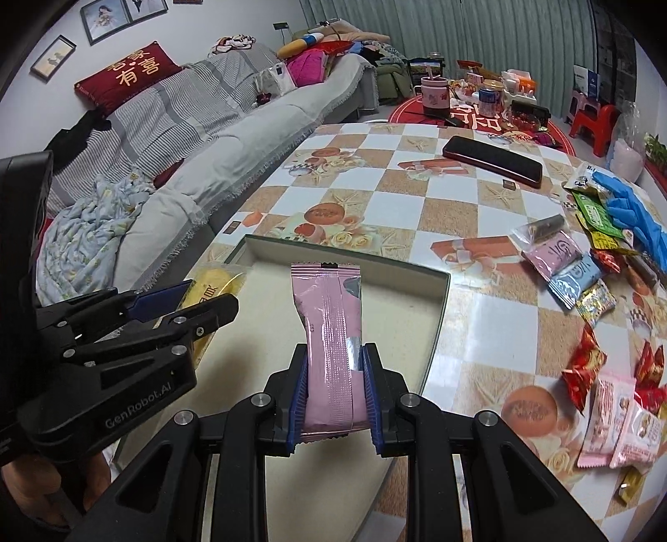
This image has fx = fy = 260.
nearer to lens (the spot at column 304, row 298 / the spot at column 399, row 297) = the spot at column 304, row 298
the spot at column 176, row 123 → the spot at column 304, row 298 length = 157.4 cm
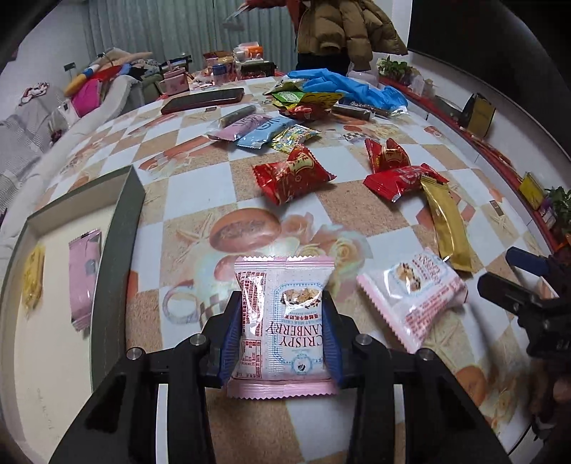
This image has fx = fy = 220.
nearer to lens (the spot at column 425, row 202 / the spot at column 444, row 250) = the spot at column 444, row 250
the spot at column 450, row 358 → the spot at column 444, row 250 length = 8.4 cm
